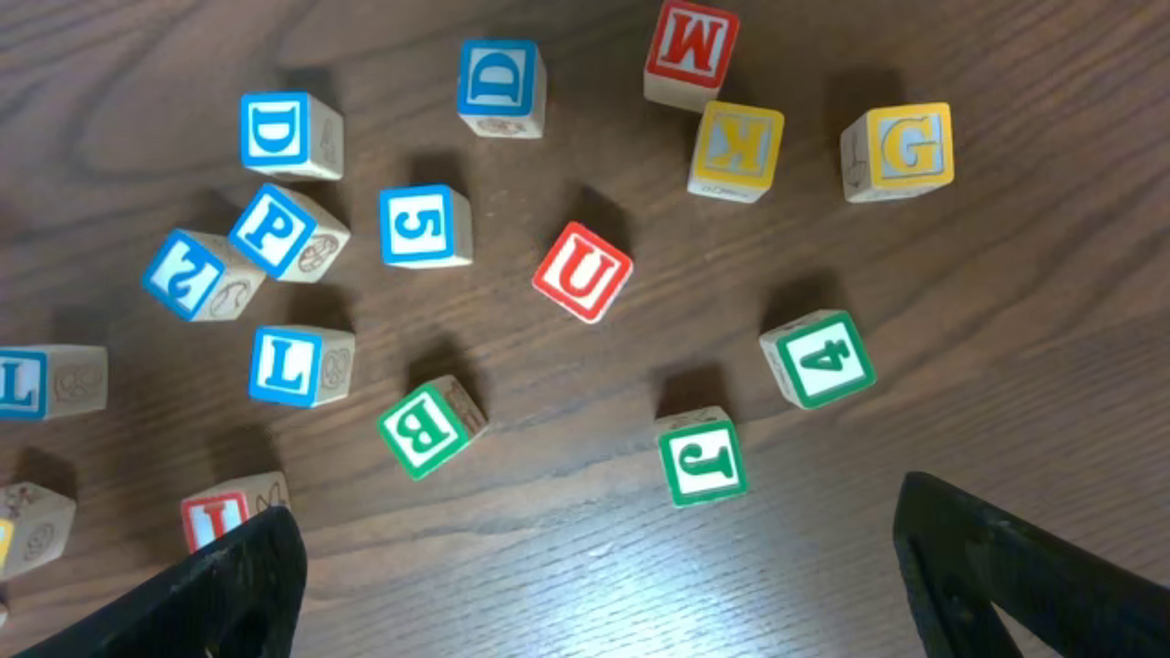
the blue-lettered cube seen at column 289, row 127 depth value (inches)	9.6
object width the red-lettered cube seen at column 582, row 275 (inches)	1.2
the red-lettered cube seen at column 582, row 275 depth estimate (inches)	9.2
